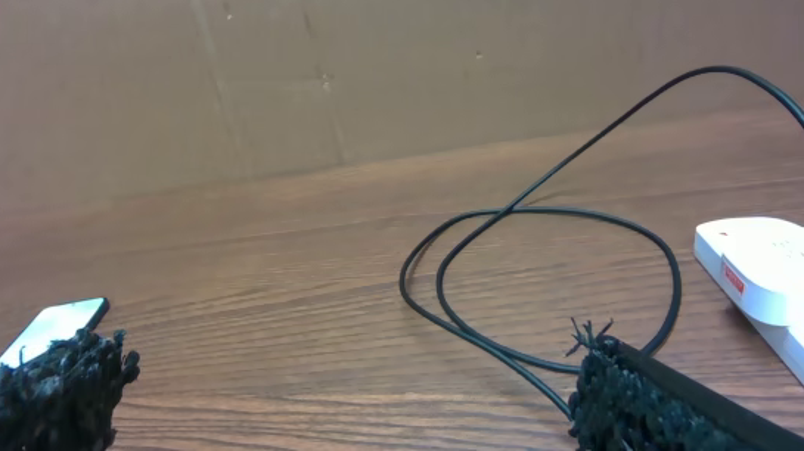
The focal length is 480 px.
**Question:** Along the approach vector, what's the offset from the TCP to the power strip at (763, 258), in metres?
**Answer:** 0.154 metres

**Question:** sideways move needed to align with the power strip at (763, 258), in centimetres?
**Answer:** 22.8 centimetres to the right

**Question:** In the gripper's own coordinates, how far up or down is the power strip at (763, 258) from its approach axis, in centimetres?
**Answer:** 7.7 centimetres down

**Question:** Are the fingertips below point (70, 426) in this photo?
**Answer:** no

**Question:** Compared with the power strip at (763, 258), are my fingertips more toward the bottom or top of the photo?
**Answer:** bottom

